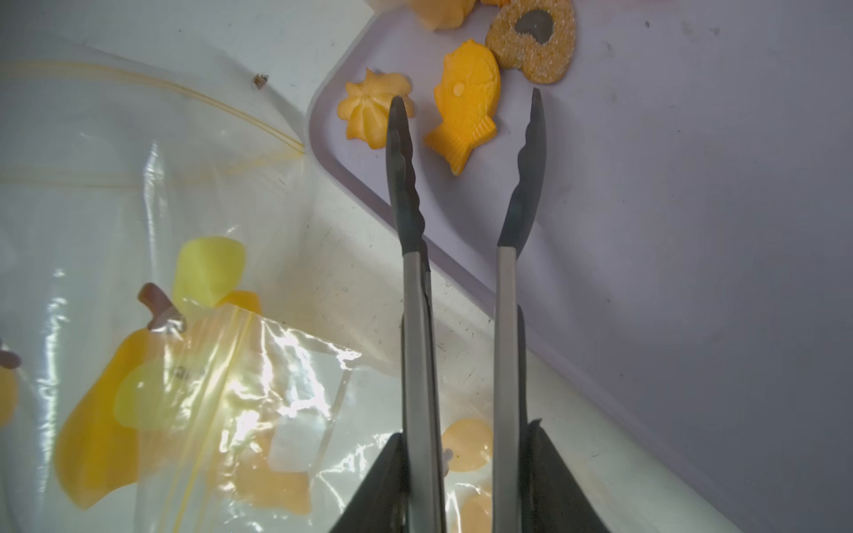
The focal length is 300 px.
In the image, the orange fish-shaped cookie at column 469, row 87 is, relative to the lilac plastic tray at column 685, row 269, on the left.
the on-screen vertical direction for getting the lilac plastic tray at column 685, row 269 to the orange fish-shaped cookie is up
